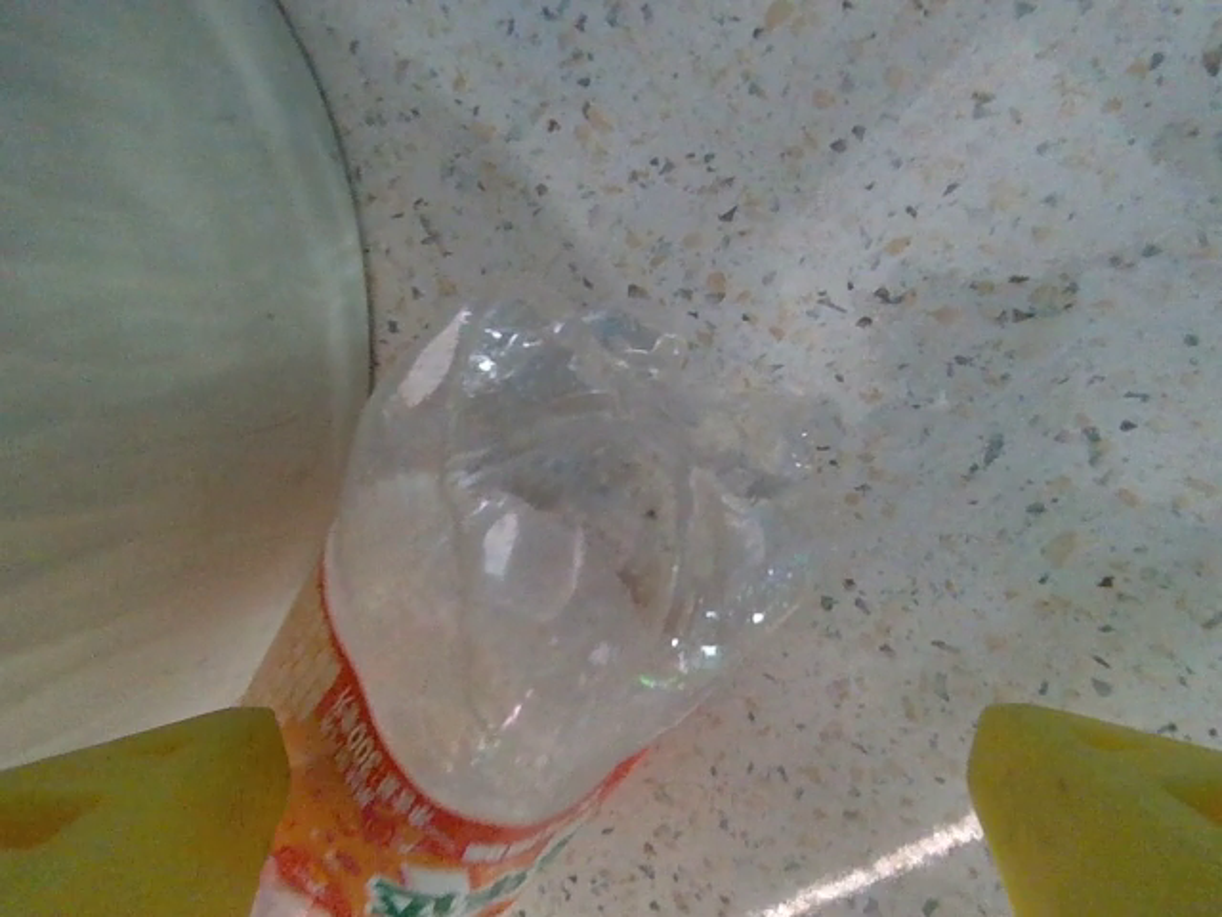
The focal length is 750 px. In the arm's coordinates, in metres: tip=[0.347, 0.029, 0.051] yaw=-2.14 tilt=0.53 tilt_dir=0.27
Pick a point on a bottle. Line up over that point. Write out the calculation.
Bottle: pixel (464, 772)
Where the gripper would land: (627, 741)
Offset right in the image ~ -0.014 m
Offset up in the image ~ -0.001 m
Image right, in the arm's axes = (cos(yaw), sin(yaw)) = (cos(-2.14), sin(-2.14)) = (-0.539, -0.842)
Image up, in the arm's axes = (-sin(yaw), cos(yaw)) = (0.842, -0.539)
Move = offset right * image right + offset up * image up = -0.014 * (-0.539, -0.842) + (-0.001) * (0.842, -0.539) = (0.007, 0.012) m
Target = tip + move = (0.347, 0.029) + (0.007, 0.012) = (0.354, 0.041) m
Length of the move = sqrt(0.007**2 + 0.012**2) = 0.014 m
Lined up before moving (within 0.02 m)? 0.014 < 0.02, so yes
